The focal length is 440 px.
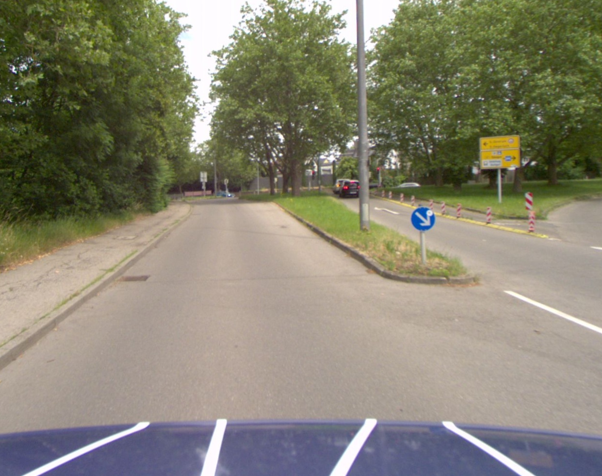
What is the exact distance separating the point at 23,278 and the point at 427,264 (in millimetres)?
7006

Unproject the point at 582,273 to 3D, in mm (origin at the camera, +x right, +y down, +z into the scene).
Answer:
(5185, 621, 9650)

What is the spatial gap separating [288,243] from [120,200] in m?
9.12

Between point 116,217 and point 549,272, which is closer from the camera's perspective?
point 549,272

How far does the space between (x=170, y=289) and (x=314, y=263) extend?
337 centimetres

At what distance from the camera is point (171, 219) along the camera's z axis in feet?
67.0

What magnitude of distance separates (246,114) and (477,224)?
66.0ft

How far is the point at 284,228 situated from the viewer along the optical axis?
16.5m

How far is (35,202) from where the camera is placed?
13.1 m

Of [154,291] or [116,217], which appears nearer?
[154,291]

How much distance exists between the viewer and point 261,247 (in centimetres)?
1194

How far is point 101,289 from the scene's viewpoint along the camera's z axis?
671cm

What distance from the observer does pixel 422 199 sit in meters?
37.2

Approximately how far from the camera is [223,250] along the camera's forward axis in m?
11.4

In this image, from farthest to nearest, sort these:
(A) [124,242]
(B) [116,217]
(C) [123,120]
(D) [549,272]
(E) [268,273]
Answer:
1. (B) [116,217]
2. (C) [123,120]
3. (A) [124,242]
4. (D) [549,272]
5. (E) [268,273]

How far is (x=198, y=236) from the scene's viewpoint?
14.5m

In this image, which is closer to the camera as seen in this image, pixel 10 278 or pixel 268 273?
pixel 10 278

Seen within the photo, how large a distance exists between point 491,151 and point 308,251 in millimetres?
21354

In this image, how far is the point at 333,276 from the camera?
8.39 m

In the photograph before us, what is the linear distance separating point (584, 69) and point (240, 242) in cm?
3007

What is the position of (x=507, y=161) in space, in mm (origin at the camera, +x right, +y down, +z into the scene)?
(11797, -4634, 28568)

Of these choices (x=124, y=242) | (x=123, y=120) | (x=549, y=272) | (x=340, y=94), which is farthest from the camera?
(x=340, y=94)

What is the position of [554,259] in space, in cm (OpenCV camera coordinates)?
(555, 42, 1132)
